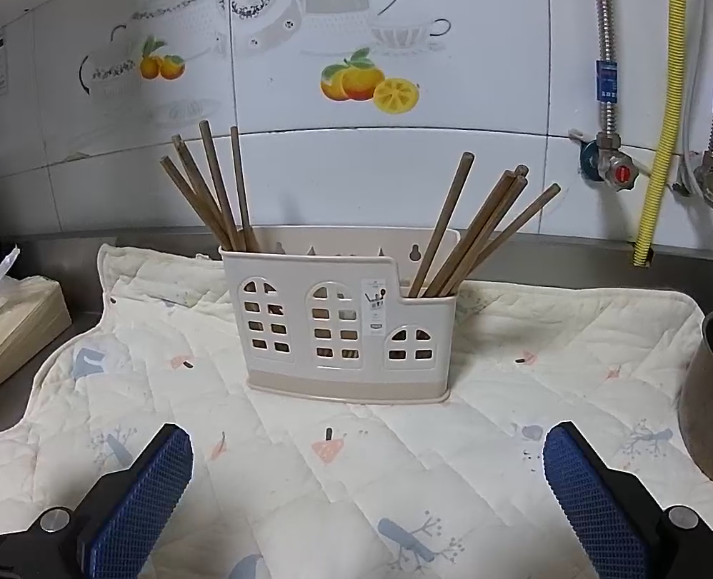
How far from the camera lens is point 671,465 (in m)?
0.28

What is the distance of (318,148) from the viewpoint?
45.3 cm

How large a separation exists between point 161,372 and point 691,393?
0.52 m

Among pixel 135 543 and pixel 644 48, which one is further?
pixel 644 48

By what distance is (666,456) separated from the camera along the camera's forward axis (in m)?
0.29

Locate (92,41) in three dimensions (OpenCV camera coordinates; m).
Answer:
(-0.340, -0.322, 0.426)

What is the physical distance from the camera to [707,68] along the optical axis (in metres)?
0.31

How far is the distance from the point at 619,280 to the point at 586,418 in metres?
0.17

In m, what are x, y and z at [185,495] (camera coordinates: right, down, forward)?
(-0.132, 0.157, 0.293)

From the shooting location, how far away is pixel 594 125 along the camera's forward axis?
1.256 feet

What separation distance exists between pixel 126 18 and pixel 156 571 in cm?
57.1

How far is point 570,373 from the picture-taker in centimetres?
40.6

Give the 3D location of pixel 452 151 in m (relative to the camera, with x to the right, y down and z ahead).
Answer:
(0.098, -0.142, 0.429)

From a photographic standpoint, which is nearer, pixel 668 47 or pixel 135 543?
pixel 135 543

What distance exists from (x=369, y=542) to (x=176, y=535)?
0.14 meters

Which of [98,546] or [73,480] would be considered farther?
[73,480]

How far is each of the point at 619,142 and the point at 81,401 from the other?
600 millimetres

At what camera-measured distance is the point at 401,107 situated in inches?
16.48

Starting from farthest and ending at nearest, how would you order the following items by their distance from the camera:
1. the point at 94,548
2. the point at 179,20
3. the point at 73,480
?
the point at 179,20
the point at 73,480
the point at 94,548

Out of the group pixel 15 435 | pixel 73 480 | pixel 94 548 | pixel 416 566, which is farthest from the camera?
pixel 15 435

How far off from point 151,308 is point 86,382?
0.443 ft

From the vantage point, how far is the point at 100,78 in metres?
0.45

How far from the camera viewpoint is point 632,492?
0.07 metres
